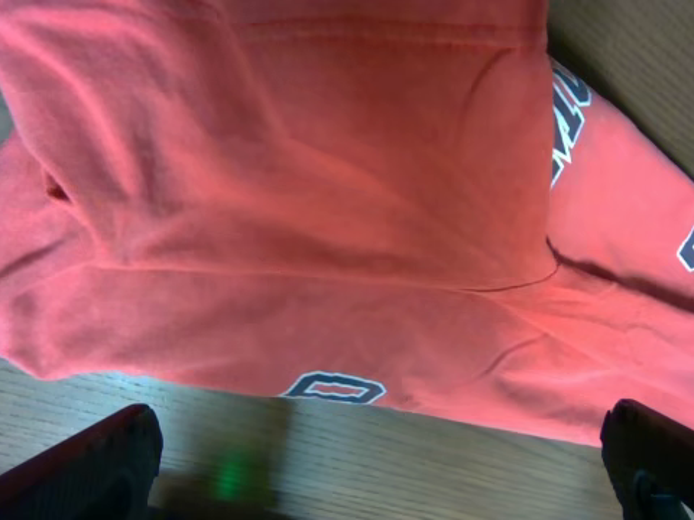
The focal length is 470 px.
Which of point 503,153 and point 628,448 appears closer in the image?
point 628,448

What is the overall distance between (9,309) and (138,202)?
6.8 cm

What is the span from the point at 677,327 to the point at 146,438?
0.278 metres

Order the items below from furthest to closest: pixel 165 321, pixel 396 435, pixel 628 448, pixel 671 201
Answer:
pixel 396 435 > pixel 671 201 > pixel 165 321 > pixel 628 448

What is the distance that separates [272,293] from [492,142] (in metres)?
0.112

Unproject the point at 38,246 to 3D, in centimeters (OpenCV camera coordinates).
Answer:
(-11.5, -0.5, 18.3)

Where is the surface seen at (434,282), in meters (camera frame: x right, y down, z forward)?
(0.041, 0.010, 0.215)

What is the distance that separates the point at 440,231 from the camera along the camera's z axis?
0.204 metres

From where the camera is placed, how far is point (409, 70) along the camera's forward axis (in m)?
0.176

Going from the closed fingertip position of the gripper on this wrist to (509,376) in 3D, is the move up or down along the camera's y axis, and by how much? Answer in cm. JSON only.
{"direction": "down", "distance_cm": 3.1}

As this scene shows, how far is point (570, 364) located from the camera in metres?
0.253

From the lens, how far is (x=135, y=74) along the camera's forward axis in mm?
163

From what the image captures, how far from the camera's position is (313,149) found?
7.14 inches

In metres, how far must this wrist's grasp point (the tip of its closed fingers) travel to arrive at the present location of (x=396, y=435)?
0.195

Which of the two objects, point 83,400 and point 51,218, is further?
point 83,400

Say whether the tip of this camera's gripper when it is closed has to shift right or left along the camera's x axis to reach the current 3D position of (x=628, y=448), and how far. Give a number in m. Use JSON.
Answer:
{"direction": "right", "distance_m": 0.046}

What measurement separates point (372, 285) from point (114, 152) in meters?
0.113

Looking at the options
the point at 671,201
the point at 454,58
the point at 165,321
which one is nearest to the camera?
the point at 454,58

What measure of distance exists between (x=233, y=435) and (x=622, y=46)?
26.9 centimetres

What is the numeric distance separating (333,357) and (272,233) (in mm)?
68

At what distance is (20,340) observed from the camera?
0.197 metres

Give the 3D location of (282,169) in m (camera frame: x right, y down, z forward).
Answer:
(-0.024, -0.035, 0.182)

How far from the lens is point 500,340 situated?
240 millimetres

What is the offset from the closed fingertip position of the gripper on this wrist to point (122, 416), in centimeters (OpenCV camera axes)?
(-4.6, -0.6, -0.8)

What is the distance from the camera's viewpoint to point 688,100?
0.214m

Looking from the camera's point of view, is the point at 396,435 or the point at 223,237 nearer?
the point at 223,237

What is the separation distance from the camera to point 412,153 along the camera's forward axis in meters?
0.188
